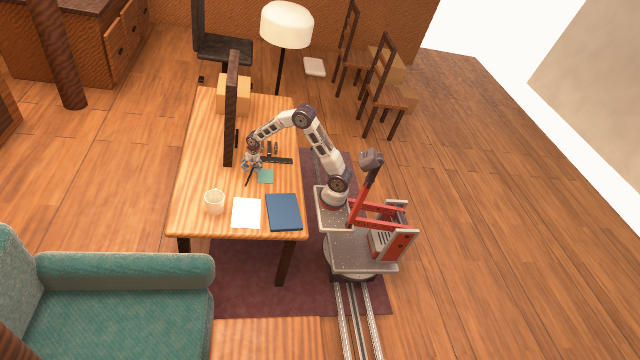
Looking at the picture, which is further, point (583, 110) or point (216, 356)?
point (583, 110)

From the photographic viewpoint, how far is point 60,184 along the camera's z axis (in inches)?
104.01

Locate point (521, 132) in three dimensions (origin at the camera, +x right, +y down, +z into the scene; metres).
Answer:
(2.964, -0.699, 4.969)

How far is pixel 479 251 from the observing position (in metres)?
3.14

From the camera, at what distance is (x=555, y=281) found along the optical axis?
10.142 feet

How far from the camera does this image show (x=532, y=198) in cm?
389.8

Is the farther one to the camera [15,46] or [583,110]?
[583,110]

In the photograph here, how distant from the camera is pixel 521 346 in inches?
100.76

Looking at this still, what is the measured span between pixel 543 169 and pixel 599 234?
1014 millimetres

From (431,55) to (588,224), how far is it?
3.89m

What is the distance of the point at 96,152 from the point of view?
2.94 m

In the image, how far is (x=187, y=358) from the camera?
164.6 cm

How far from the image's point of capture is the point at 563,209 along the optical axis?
3884 millimetres

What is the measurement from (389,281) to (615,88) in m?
4.79

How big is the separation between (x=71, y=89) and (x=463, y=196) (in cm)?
399.0

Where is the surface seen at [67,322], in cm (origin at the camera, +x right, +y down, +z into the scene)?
(-122.5, 69.1, 163.9)

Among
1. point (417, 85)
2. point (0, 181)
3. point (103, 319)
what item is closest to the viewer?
point (103, 319)

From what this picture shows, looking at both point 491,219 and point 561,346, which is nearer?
point 561,346

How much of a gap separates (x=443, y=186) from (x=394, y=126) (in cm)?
86.9

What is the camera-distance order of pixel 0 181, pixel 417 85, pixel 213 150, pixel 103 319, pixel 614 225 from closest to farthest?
pixel 103 319
pixel 213 150
pixel 0 181
pixel 614 225
pixel 417 85

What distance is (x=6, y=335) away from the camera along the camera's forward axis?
1.07 meters

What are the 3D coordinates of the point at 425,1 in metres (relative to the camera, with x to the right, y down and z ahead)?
(1.574, -2.663, 5.041)

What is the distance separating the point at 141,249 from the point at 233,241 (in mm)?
640
